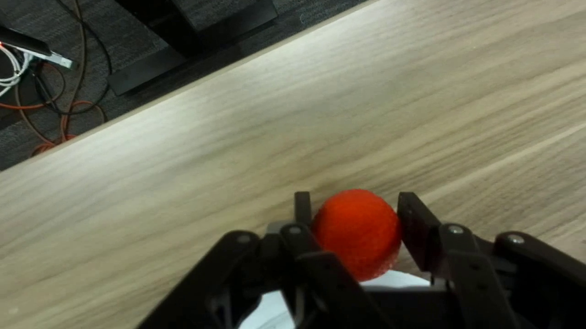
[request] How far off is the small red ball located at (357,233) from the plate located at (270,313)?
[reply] Around 8.5cm.
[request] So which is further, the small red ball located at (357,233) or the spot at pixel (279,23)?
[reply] The spot at pixel (279,23).
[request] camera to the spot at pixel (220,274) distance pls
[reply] Around 9.9cm.
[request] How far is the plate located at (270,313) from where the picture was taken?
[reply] Around 20.0cm.
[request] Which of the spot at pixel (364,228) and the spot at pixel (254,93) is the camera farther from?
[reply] The spot at pixel (254,93).
